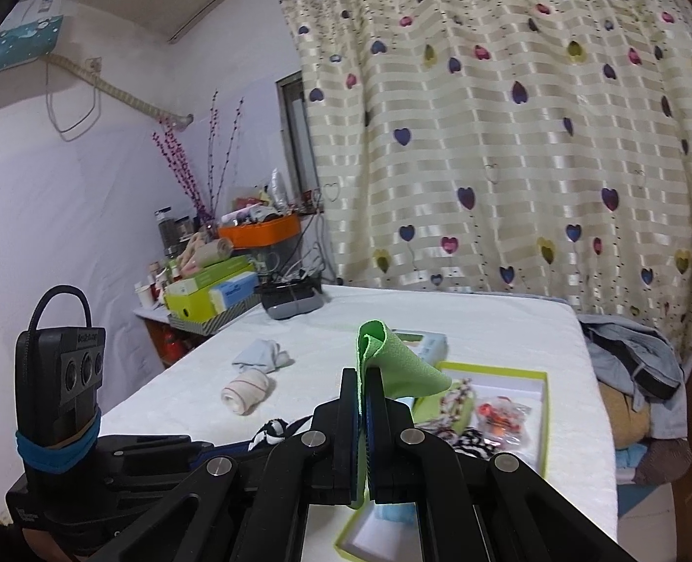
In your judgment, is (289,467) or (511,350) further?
(511,350)

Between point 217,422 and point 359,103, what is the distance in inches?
32.49

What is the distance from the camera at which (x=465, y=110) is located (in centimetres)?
62.5

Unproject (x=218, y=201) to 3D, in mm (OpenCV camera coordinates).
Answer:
(-521, -331, 1133)

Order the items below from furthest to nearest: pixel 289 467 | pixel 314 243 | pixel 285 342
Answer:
pixel 314 243
pixel 285 342
pixel 289 467

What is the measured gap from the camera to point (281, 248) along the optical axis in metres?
1.066

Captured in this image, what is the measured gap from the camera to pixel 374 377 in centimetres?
10.9

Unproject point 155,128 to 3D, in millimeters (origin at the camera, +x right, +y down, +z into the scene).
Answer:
(-902, -737, 1091)

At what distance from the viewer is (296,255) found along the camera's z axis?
3.681 feet

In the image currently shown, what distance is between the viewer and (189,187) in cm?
112.2

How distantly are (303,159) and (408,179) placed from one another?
49.0 centimetres

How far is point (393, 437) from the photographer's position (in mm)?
77

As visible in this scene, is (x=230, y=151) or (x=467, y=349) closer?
(x=467, y=349)

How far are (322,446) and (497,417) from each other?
0.261 m

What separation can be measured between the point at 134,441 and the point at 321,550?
0.613 ft

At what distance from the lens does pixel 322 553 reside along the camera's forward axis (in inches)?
7.34

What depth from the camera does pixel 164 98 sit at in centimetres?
112.9

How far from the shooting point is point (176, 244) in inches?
47.27

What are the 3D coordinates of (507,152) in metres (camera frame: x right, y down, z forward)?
(0.402, -0.332, 0.636)

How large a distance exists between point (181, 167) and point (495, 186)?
3.928 feet

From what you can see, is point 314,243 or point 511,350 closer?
point 511,350

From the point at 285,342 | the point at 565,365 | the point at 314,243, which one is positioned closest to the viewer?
the point at 565,365

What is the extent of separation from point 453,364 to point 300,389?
23.0cm
